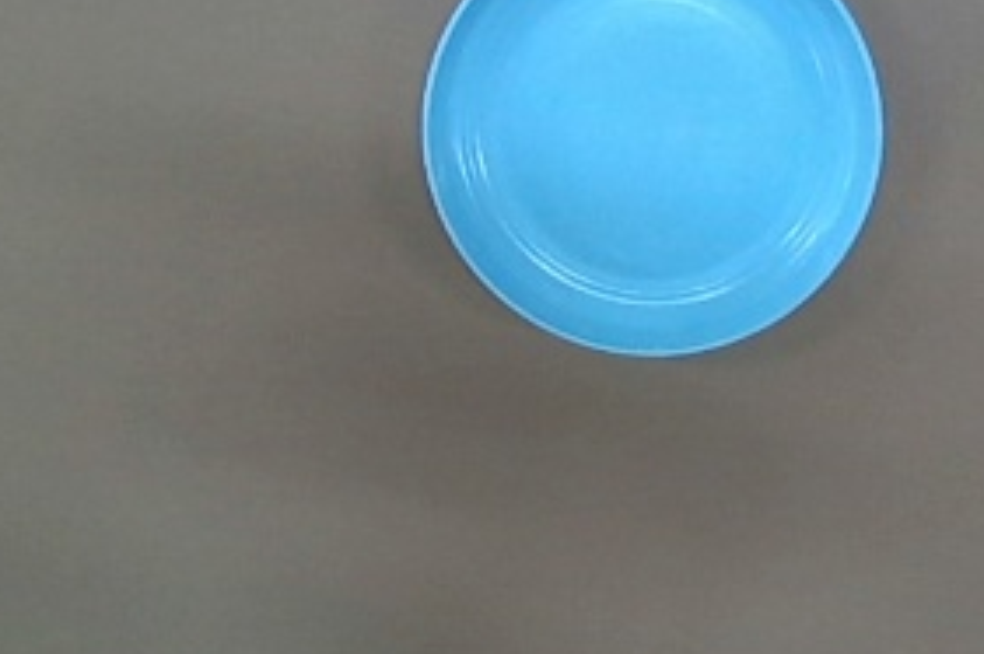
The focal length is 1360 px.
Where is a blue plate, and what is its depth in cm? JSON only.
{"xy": [653, 106], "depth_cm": 59.7}
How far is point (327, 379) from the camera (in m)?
0.635
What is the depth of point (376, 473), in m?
0.647
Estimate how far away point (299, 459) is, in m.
0.645
